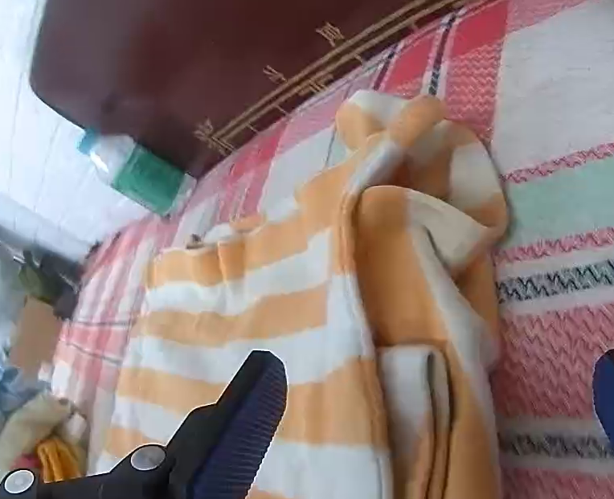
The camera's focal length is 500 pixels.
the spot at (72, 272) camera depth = 140.8 centimeters
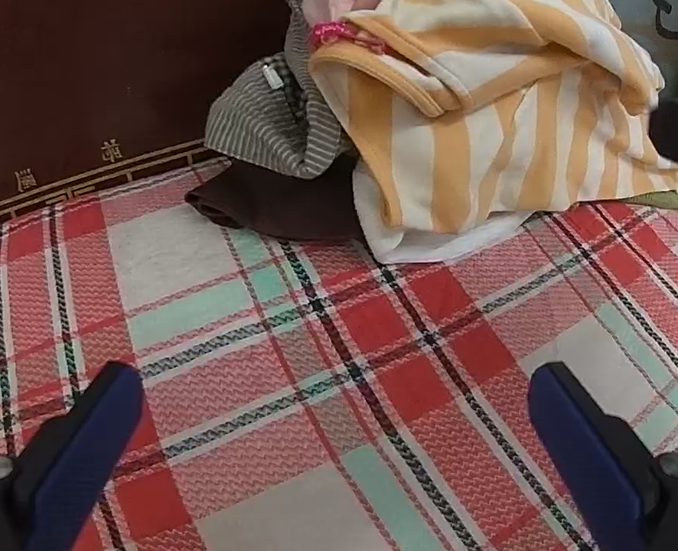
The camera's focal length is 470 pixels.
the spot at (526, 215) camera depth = 32.8 centimeters
